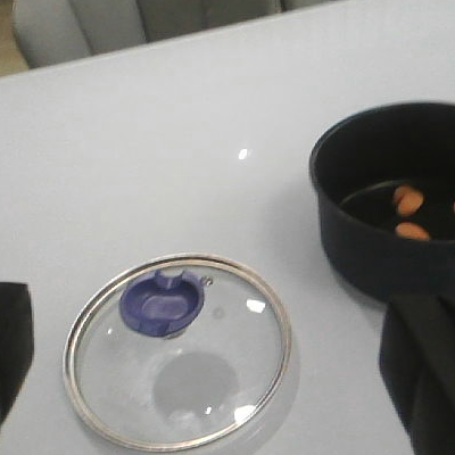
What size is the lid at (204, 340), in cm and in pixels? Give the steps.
Real size ≈ 16.9 cm
Edge pixels: (70, 399), (282, 307)
Apparent size = √((282 − 70)² + (399 − 307)²) = 231 px
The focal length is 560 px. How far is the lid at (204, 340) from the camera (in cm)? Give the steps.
Depth = focal length × real size / apparent size = 560 × 16.9 / 231 = 41.0 cm
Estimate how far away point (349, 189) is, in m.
0.501
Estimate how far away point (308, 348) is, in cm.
40.7
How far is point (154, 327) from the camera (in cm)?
37.8
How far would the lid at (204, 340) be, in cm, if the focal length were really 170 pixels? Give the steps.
Depth = focal length × real size / apparent size = 170 × 16.9 / 231 = 12.4 cm
